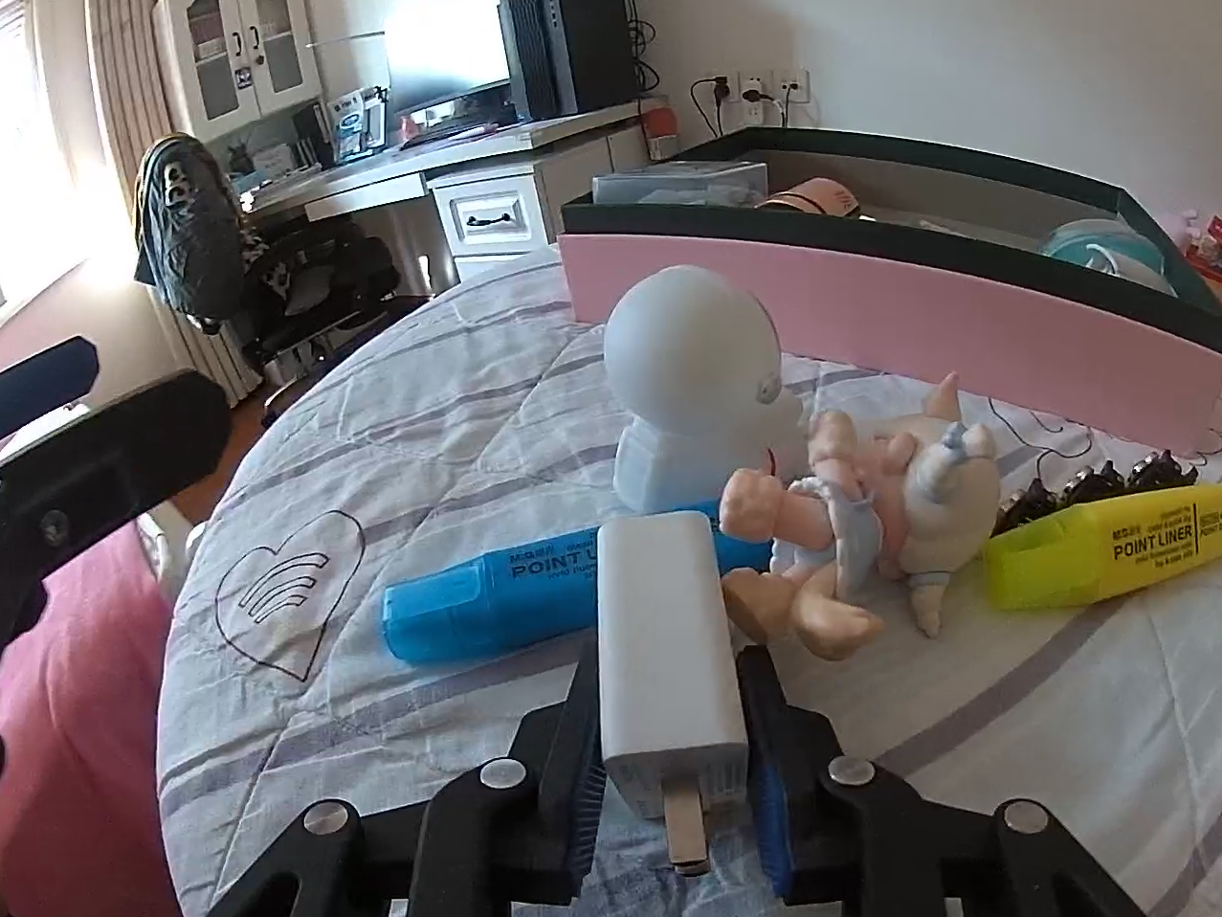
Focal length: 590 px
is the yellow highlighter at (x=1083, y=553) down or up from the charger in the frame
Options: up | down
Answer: up
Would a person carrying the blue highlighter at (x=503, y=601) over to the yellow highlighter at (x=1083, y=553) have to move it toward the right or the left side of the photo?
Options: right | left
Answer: right
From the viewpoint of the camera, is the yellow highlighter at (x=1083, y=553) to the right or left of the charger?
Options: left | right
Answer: right
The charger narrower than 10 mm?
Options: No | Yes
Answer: No
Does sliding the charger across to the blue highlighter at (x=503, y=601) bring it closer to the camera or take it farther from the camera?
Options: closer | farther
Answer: farther
